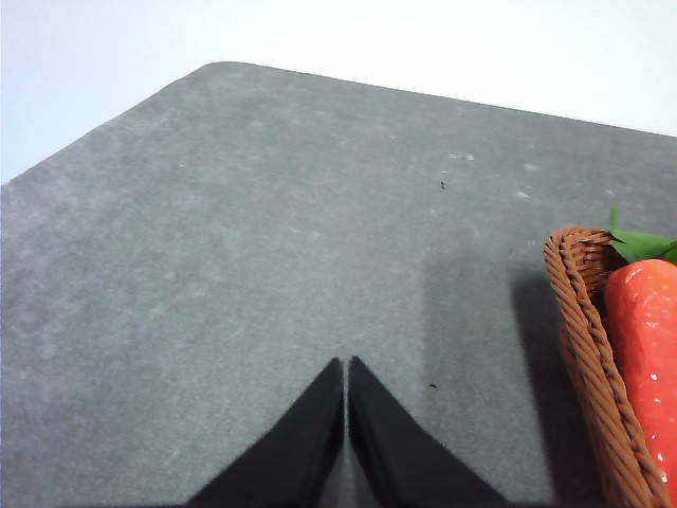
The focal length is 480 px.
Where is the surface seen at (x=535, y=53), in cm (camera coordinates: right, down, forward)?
(25.2, -27.5, 66.5)

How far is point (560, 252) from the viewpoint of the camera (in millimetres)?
278

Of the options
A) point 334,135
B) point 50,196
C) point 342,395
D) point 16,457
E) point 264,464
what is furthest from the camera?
point 334,135

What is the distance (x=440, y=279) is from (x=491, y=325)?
5.2 centimetres

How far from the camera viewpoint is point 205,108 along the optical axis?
1.872ft

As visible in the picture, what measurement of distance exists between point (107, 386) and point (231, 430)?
0.069 meters

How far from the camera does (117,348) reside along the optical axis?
0.878 feet

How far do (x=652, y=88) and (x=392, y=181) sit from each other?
450 millimetres

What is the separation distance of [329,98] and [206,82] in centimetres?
16.8

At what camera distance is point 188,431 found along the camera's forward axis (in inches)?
9.16

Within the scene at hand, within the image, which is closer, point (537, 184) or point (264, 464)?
point (264, 464)

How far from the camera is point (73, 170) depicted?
414 mm

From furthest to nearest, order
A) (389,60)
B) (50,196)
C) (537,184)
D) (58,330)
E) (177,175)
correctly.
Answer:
(389,60), (537,184), (177,175), (50,196), (58,330)

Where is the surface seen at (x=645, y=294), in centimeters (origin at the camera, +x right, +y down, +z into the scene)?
(15.6, 2.2, 25.6)

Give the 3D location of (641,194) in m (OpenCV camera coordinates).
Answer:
(0.311, -0.064, 0.519)

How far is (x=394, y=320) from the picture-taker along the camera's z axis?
31.4cm

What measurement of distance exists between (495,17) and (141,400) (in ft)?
2.082

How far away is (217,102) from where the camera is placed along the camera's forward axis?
594 millimetres

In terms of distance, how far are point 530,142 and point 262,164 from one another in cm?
34.6

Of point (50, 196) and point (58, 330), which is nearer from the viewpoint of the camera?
point (58, 330)

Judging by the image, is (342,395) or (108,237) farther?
(108,237)

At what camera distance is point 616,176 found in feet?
1.807

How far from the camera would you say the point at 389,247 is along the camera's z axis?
382 millimetres
